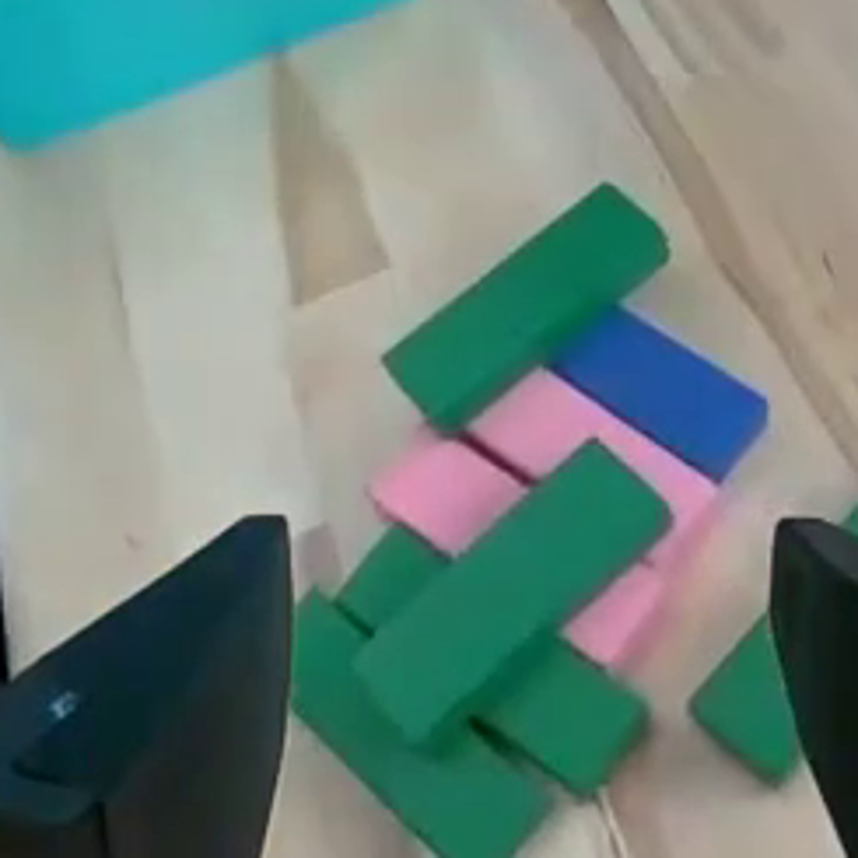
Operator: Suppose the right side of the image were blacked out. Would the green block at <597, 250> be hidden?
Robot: yes
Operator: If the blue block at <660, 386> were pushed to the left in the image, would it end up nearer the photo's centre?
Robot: yes
